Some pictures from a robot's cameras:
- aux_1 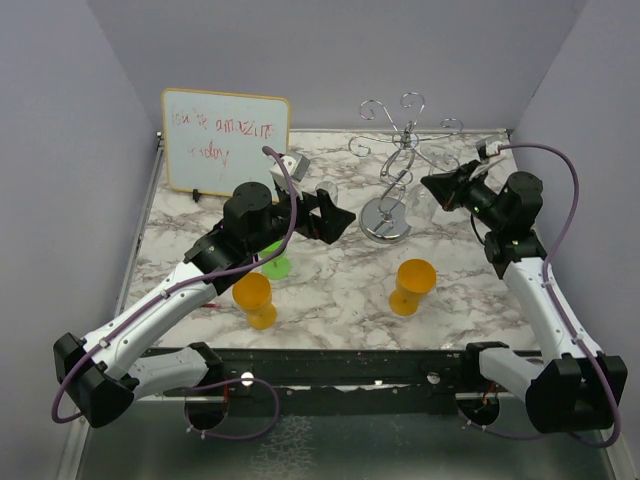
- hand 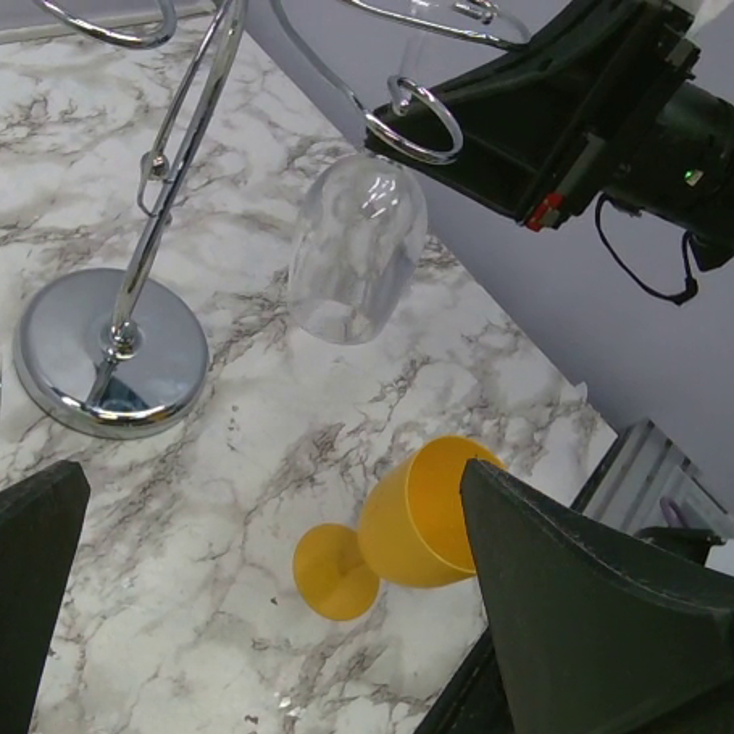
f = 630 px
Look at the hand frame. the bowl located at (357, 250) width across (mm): 65
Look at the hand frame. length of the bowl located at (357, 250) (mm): 103
